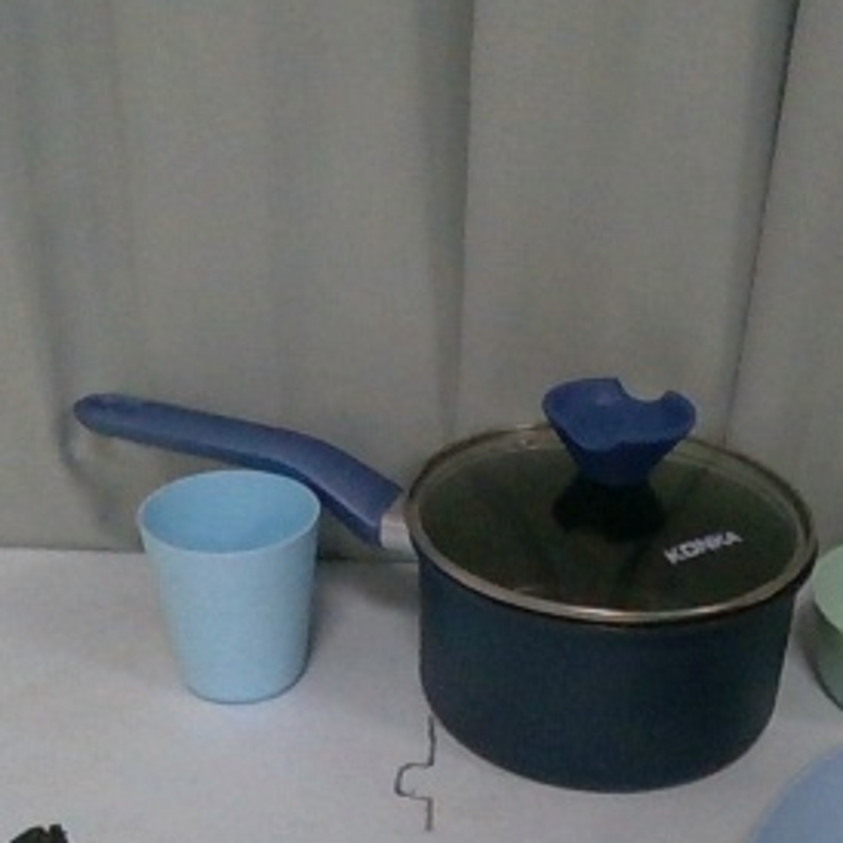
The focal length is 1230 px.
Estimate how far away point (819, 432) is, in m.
0.58
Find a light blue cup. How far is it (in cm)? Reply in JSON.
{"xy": [235, 638], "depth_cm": 52.3}
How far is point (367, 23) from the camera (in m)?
0.49
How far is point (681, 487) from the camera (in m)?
0.52
